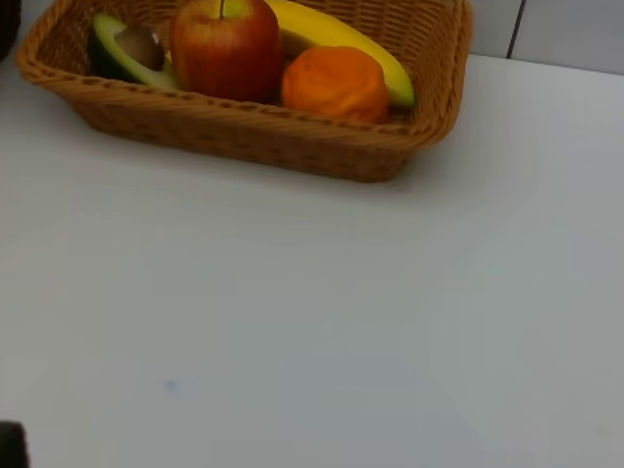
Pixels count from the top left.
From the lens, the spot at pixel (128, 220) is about 52 cm away.
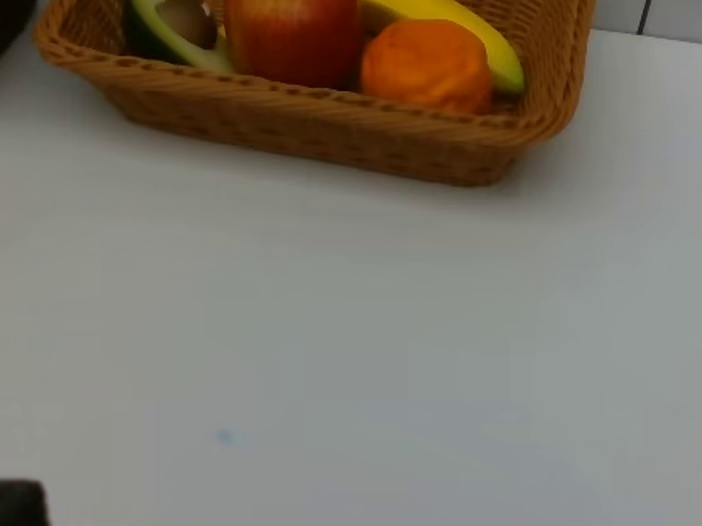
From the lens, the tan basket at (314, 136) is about 54 cm away.
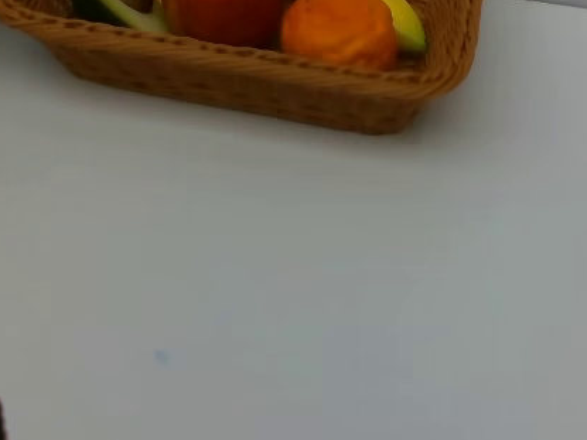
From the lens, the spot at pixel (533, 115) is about 58 cm away.
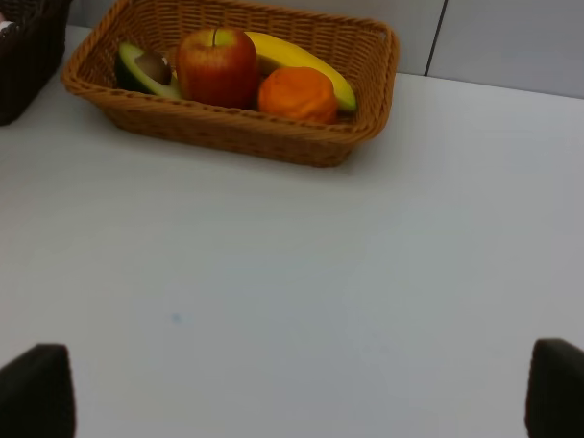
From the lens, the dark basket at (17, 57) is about 53 cm away.
